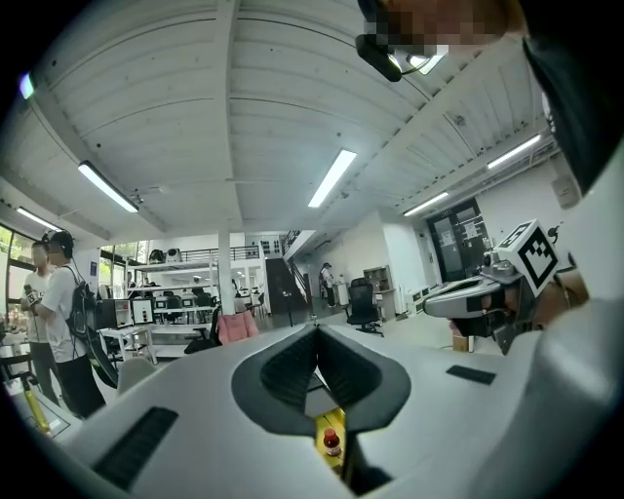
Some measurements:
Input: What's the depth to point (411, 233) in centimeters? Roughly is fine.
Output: 397 cm
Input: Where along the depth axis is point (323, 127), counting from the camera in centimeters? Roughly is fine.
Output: 141 cm
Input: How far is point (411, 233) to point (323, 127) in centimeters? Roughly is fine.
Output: 391 cm
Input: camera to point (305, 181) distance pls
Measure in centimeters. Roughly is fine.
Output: 237 cm
